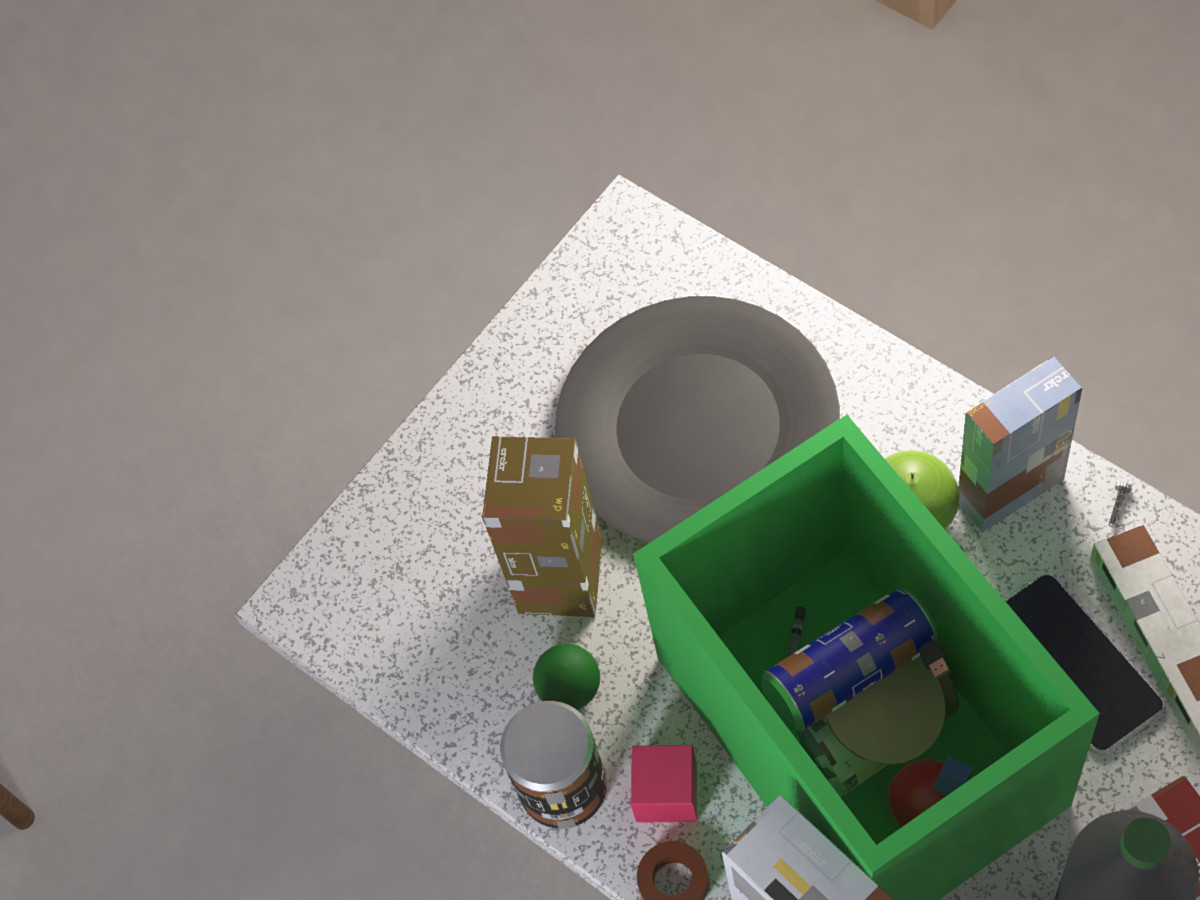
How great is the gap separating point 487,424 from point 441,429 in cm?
4.2

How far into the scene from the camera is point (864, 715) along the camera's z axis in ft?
5.369

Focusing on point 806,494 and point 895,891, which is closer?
point 895,891

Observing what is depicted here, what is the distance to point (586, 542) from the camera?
174.5cm

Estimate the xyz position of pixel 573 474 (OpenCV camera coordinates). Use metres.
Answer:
(-0.021, 0.019, 1.662)

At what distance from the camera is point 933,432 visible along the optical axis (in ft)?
6.092

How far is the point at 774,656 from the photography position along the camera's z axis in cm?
177.6

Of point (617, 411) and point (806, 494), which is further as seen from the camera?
point (617, 411)

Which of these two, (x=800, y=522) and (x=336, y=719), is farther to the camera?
(x=336, y=719)

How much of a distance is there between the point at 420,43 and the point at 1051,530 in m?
1.586

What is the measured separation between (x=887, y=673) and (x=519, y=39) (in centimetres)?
168.4

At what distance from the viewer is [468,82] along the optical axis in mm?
3046

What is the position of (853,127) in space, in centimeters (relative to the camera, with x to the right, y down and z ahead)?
(35.4, -45.0, 293.8)

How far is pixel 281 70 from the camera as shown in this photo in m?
3.093

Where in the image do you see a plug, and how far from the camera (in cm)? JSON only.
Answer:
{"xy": [934, 658], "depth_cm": 160.1}

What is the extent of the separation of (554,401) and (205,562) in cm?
97.4

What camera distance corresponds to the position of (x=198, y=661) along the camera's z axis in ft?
8.794

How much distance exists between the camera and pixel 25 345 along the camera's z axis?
2.925 meters
